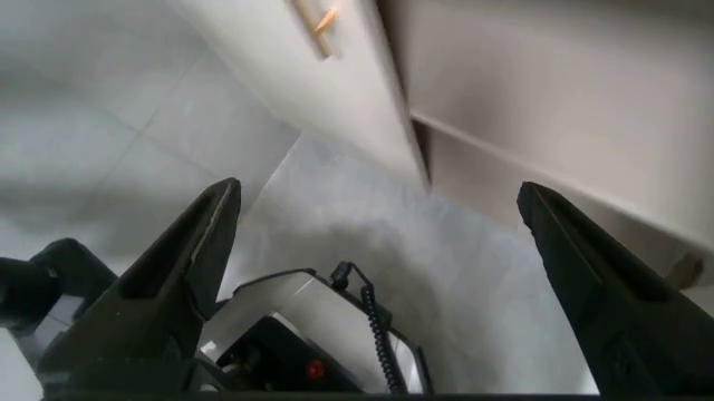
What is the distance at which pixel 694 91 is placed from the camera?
0.40m

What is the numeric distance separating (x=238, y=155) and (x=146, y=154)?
0.737 ft

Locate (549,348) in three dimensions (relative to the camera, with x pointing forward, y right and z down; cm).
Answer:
(70.4, 37.4, 28.9)

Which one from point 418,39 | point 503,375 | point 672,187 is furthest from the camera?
point 503,375

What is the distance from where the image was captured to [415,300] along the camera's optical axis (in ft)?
2.65

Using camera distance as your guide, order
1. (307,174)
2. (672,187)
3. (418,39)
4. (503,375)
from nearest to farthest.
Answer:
1. (672,187)
2. (418,39)
3. (503,375)
4. (307,174)

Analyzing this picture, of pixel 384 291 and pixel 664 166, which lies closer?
pixel 664 166

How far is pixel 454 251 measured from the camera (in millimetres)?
816

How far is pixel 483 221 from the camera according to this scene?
0.82 metres

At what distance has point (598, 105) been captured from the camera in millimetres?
419

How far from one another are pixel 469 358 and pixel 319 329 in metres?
0.33

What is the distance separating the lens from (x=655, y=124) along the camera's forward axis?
39.5 cm

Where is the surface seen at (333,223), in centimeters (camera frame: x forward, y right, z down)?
(92.5, -5.7, 6.2)

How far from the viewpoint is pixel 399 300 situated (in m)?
0.82

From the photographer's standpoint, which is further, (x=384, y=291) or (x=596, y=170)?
(x=384, y=291)

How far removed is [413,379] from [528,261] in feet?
1.22

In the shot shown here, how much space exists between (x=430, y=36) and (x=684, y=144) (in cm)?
31.8

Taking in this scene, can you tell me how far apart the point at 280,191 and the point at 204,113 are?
0.31 meters

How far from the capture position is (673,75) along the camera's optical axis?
40.7 centimetres

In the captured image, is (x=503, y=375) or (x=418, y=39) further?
(x=503, y=375)

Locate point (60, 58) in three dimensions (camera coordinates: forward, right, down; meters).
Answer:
(0.513, -0.415, -0.198)

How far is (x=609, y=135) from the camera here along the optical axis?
1.329ft

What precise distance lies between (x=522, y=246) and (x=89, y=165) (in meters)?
0.84
